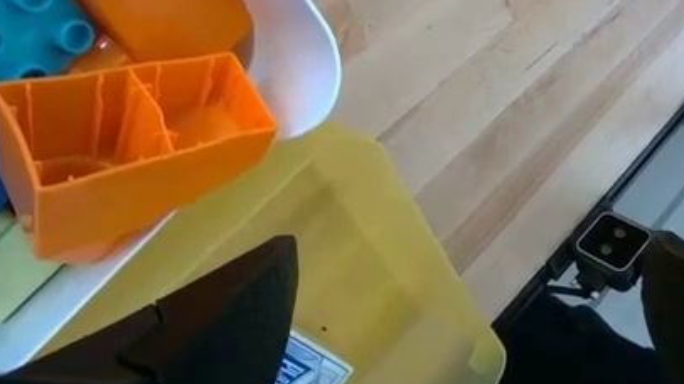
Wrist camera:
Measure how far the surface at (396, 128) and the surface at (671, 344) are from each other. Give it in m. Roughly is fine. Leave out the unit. 0.21
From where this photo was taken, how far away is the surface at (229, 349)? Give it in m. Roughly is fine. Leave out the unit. 0.08
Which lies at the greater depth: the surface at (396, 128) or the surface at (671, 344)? surface at (396, 128)
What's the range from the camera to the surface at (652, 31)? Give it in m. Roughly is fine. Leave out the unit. 0.39
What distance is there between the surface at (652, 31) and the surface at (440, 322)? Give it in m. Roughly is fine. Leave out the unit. 0.28
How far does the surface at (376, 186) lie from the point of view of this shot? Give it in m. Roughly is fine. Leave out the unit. 0.22
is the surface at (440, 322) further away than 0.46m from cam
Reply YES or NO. NO
